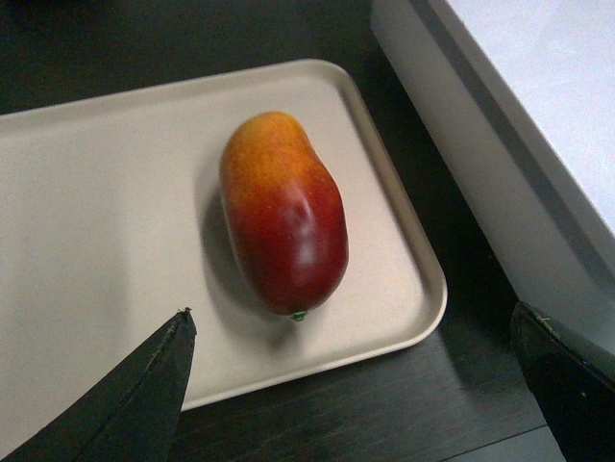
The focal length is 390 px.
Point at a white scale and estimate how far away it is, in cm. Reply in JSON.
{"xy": [539, 124], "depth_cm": 15.9}
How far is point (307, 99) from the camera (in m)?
0.28
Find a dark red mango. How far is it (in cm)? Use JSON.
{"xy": [285, 218], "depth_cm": 17.8}
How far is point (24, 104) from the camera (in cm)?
28.6
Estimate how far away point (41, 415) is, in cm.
19.0
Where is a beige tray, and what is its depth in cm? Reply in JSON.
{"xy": [96, 221], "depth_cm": 23.8}
